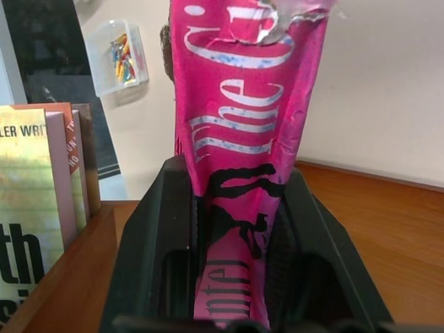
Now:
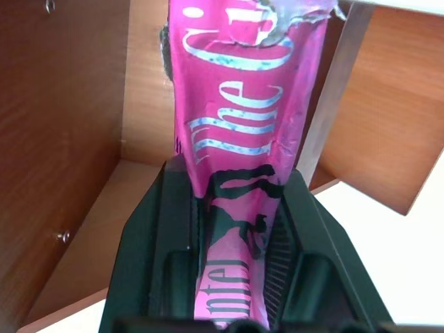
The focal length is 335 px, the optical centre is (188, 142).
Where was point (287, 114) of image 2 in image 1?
moved
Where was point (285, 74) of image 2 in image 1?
moved
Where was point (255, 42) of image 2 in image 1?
moved
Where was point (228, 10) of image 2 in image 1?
moved
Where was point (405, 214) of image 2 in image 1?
out of view
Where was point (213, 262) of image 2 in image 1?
moved
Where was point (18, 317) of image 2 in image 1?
out of view
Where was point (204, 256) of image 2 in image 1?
moved
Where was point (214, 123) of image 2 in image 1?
moved
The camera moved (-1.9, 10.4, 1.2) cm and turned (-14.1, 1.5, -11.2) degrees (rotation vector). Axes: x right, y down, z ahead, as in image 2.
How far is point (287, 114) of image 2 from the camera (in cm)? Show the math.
Same point in image 1: it moved, so can't triangulate
Depth by eye: about 6.5 cm
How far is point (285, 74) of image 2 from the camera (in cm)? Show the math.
Same point in image 1: it moved, so can't triangulate
Depth by eye: about 6.2 cm
